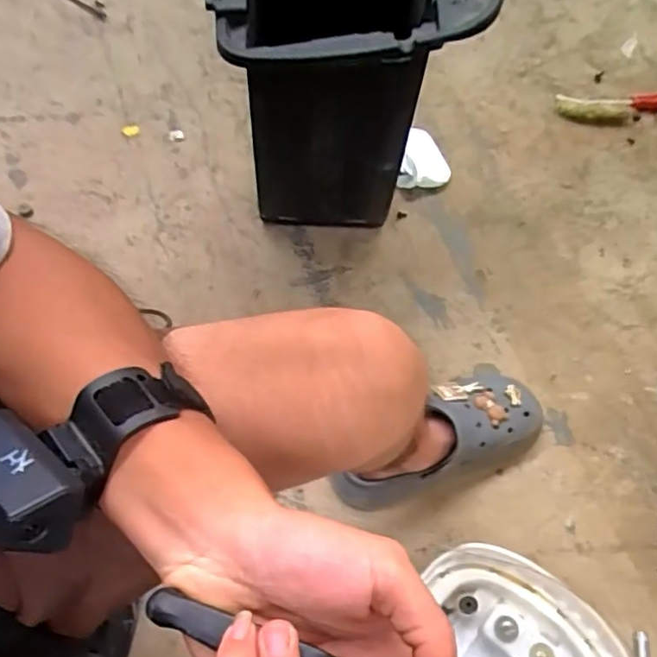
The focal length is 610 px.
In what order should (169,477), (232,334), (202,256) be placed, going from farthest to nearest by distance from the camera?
(202,256)
(232,334)
(169,477)

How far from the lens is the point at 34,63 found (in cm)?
100.1

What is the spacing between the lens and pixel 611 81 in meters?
1.052

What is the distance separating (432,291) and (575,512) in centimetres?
34.6

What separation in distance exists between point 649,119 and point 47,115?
953mm

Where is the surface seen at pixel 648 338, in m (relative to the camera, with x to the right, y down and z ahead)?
(0.452, 0.016, 0.837)

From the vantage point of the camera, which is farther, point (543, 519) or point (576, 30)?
point (576, 30)

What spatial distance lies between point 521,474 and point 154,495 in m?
0.585

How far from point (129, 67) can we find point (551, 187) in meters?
0.691

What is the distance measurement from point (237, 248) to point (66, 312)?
1.892ft

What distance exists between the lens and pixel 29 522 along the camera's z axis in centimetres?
24.0

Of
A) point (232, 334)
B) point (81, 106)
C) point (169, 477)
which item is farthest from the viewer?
point (81, 106)

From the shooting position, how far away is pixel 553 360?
81.0cm

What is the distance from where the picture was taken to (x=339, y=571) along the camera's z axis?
223 mm

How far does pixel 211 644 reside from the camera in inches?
8.88

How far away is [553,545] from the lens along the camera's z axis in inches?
27.57

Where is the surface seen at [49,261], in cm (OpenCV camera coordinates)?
(-14.5, -3.4, 33.3)

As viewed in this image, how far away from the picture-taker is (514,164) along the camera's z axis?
967 millimetres

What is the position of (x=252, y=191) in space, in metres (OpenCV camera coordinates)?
(-0.109, -0.197, 0.925)

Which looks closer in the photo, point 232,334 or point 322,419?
point 322,419

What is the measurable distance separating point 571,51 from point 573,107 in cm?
11.9

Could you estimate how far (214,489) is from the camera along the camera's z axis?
0.252 m
